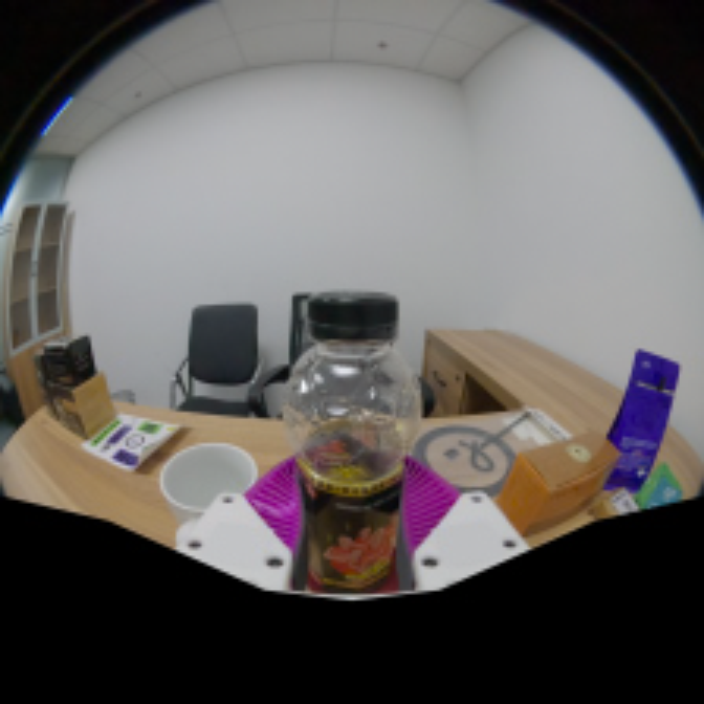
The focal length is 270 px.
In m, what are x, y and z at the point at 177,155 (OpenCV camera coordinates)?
(-1.157, -1.281, 1.134)

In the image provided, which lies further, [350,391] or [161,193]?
[161,193]

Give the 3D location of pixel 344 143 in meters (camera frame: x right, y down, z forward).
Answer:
(-0.055, -1.193, 1.242)

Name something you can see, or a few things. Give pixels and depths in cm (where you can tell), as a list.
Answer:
- white cup [209, 479]: 21.5 cm
- office chair [218, 353]: 122.6 cm
- small box [64, 391]
- wooden table [64, 463]
- clear plastic bottle [350, 425]
- blue carton [642, 419]

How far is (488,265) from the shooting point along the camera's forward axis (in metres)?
1.40

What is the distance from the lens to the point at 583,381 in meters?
0.59

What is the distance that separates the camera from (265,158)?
123.2 cm

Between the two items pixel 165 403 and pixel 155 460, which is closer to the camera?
pixel 155 460

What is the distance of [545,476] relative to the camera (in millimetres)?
186

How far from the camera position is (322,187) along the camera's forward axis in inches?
51.73

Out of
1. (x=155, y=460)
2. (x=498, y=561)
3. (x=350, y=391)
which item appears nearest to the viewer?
(x=498, y=561)

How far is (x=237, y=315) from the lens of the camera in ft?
4.06

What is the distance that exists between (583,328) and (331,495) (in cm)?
106.9

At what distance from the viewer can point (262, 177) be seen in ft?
4.16

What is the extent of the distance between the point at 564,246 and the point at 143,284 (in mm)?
2288

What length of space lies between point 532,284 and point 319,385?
1281 millimetres

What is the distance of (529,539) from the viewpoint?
187 millimetres

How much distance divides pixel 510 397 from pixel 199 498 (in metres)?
0.61
